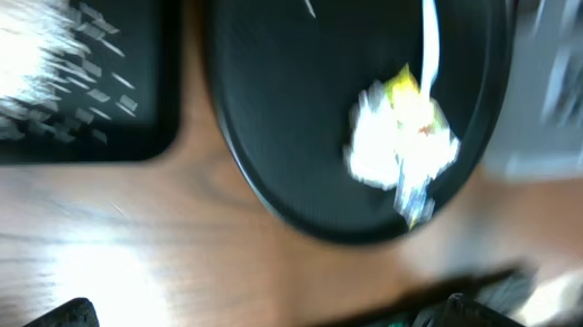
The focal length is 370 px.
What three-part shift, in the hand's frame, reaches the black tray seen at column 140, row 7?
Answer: 81 millimetres to the left, 73 millimetres up and 184 millimetres forward in the hand's frame.
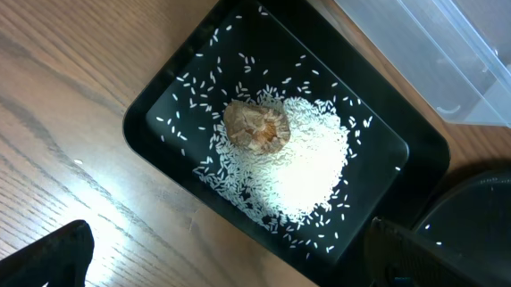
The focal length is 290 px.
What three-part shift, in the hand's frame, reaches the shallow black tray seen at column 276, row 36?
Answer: 45 millimetres to the right, 31 millimetres up and 221 millimetres forward in the hand's frame.
